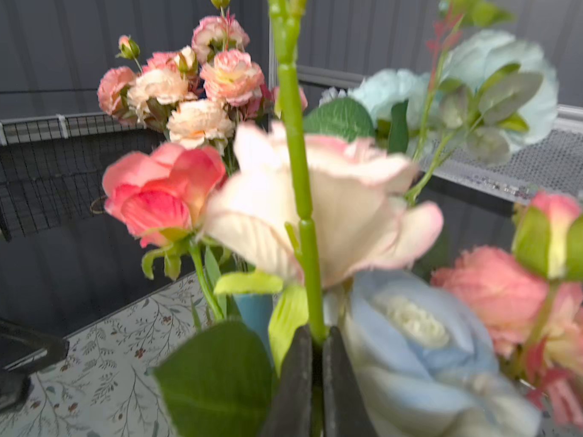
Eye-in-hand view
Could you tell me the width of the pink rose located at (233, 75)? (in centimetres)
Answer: I'd say 7.5 centimeters.
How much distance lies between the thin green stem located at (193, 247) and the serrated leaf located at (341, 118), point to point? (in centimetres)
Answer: Somewhere around 11.9 centimeters.
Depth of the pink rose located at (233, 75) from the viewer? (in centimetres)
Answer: Close to 35.3 centimeters.
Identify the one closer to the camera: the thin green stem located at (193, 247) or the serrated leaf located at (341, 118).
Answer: It's the serrated leaf.
